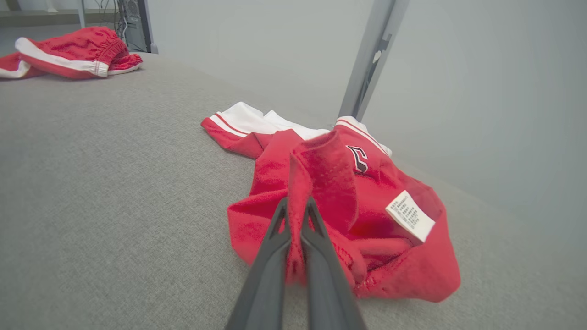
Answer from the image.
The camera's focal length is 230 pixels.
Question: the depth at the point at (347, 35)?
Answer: 54.3 centimetres

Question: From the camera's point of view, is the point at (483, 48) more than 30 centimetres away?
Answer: yes

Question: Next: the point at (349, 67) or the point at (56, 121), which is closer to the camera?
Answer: the point at (56, 121)

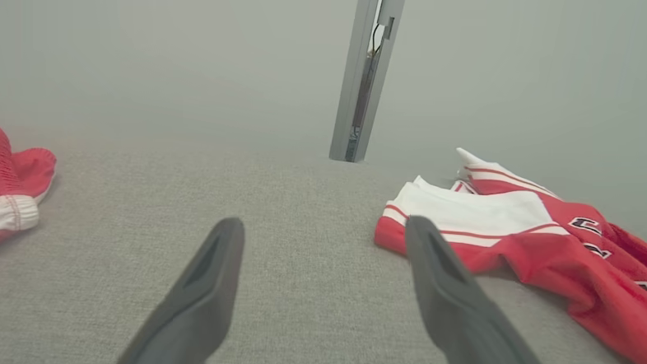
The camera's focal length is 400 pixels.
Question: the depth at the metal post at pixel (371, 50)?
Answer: 66.9 centimetres

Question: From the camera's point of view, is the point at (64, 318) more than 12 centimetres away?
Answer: yes

